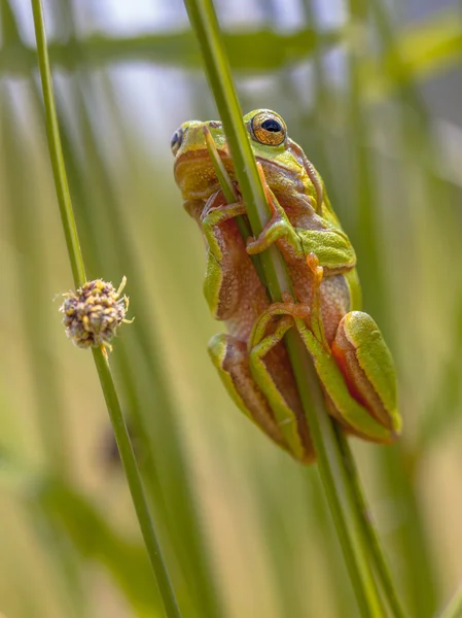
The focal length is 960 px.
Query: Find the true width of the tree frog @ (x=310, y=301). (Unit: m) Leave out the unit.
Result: 0.017
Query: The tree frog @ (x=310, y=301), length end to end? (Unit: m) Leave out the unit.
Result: 0.038
